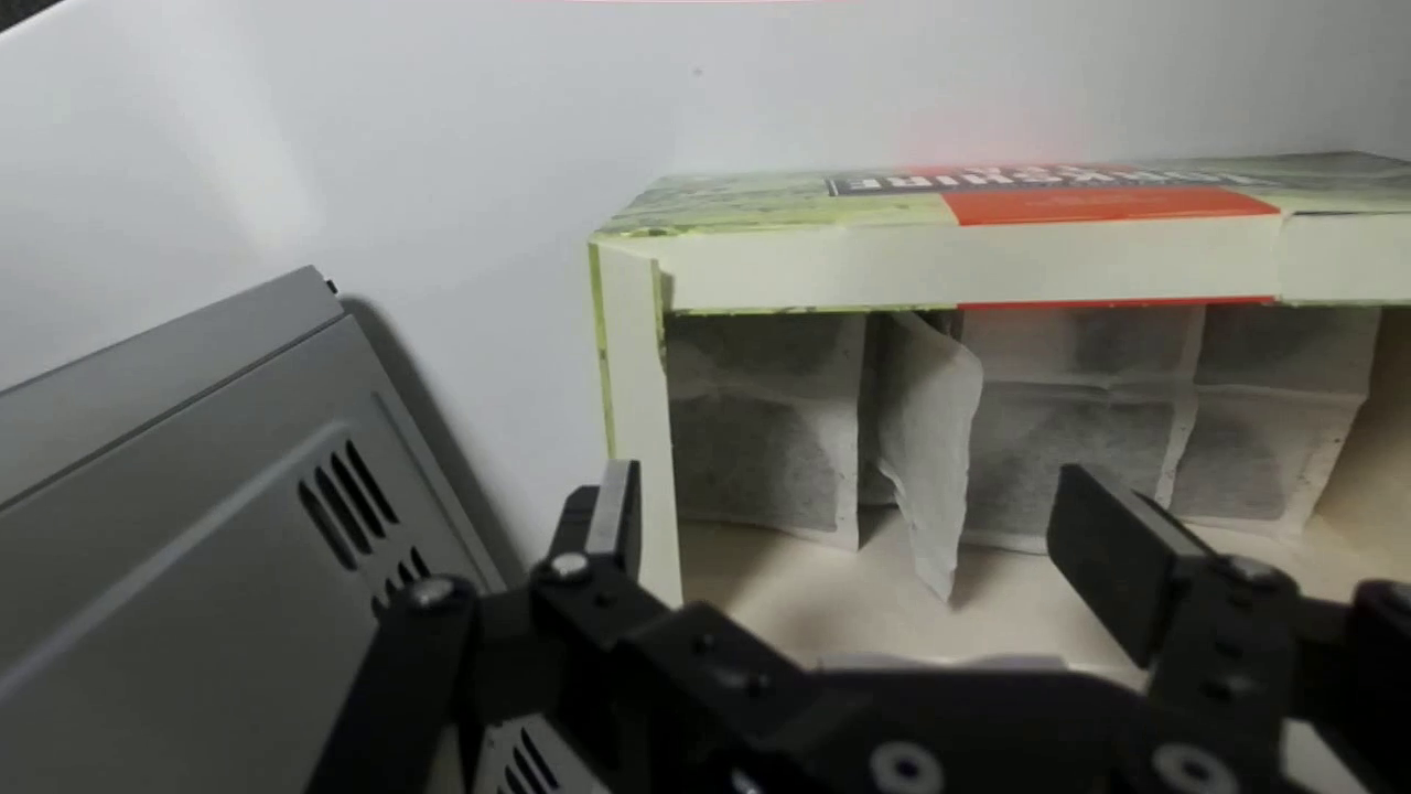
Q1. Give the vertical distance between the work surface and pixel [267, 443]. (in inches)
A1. 3.7 in

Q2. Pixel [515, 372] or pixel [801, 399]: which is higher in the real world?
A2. Pixel [801, 399]

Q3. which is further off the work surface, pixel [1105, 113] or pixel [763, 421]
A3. Pixel [763, 421]

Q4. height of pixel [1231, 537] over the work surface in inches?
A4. 2.2 in

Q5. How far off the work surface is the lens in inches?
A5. 12.2 in

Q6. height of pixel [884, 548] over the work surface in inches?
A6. 2.4 in

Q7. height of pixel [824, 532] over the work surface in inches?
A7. 2.4 in

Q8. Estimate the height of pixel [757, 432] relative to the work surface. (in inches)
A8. 2.4 in

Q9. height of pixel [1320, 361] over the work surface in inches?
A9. 2.6 in

